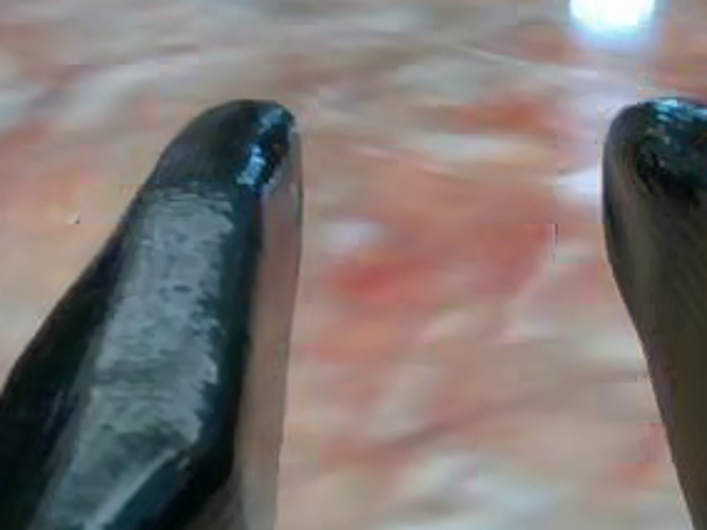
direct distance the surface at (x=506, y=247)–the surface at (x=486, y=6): 0.405m
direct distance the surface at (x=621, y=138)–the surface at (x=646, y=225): 0.010m
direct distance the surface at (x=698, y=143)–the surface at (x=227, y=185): 0.039m
